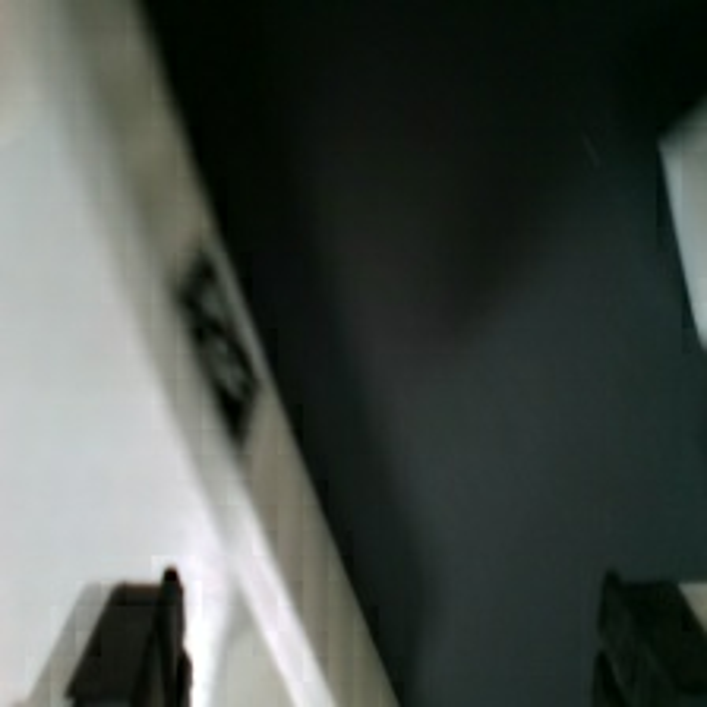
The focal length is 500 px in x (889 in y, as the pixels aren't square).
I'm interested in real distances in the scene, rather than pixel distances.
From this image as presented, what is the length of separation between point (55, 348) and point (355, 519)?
0.07 metres

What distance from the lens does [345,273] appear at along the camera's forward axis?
11.7 centimetres

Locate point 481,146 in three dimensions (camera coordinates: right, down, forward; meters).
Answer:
(0.028, -0.026, 0.113)

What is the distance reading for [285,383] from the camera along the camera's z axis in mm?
121

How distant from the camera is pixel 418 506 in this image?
13.0cm

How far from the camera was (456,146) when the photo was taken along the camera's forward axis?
0.369 feet

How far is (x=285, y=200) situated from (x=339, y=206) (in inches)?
0.48

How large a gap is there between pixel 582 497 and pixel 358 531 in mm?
59

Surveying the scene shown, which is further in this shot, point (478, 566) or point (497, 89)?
point (478, 566)

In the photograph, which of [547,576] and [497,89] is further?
[547,576]

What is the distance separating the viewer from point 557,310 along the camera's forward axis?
121 mm

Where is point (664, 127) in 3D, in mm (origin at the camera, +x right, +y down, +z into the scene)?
(70, -28, 114)

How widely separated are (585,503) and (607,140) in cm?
5.3

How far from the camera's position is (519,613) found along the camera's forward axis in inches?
5.45

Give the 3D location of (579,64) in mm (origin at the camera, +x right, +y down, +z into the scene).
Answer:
(49, -35, 110)

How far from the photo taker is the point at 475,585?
0.446 feet

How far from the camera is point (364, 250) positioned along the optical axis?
0.12 m

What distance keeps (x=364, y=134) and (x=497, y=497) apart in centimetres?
6.3

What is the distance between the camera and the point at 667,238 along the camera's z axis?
0.391 feet

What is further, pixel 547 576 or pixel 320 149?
pixel 547 576

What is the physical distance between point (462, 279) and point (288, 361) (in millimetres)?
43
